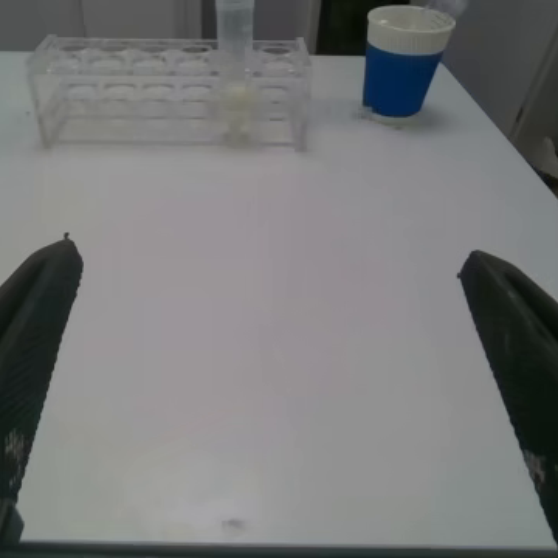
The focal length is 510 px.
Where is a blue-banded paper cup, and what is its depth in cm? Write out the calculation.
Pixel: (409, 30)
Opposite edges: (367, 63), (436, 67)
Apparent size = sqrt((436 - 367)^2 + (67 - 63)^2) = 69 px
Real size ≈ 6.2 cm
Depth = focal length * real size / apparent size = 510 * 6.2 / 69 = 45.8 cm
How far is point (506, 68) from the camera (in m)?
1.44
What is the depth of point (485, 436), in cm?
24.6
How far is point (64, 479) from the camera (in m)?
0.23
